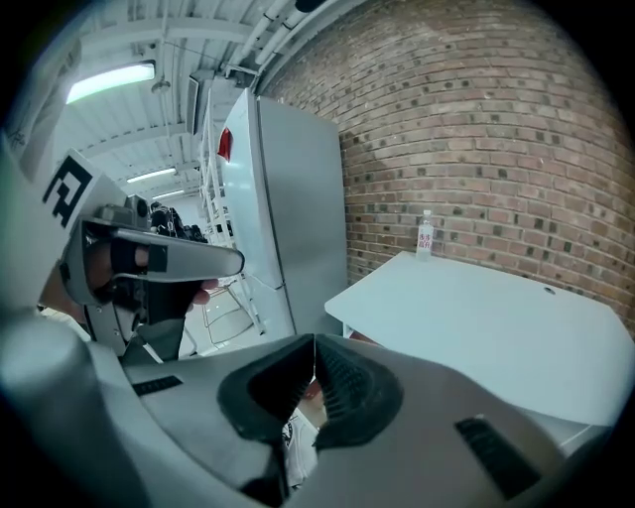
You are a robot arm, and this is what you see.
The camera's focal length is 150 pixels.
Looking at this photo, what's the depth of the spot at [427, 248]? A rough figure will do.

Roughly 553 millimeters.

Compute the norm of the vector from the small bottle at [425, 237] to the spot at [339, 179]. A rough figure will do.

About 547 millimeters, straight-line.

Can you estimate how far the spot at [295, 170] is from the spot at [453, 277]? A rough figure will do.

I'd say 762 millimeters.

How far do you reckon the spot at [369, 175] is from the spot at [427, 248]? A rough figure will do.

It's about 492 millimeters.

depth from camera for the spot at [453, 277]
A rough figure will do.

438 millimeters.

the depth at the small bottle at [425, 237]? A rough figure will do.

Its depth is about 542 millimeters.

